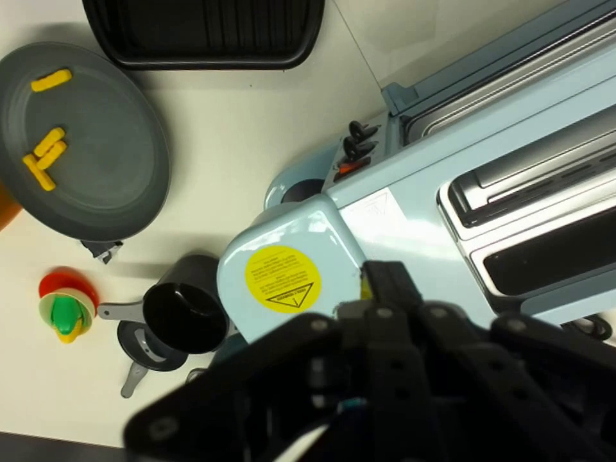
Is the round yellow label less than 60 centimetres out from the lens? Answer yes or no. (Use "n/a" if it's out of view.)
Answer:
Yes
Can you see the black pot? Answer yes or no.
Answer:
Yes
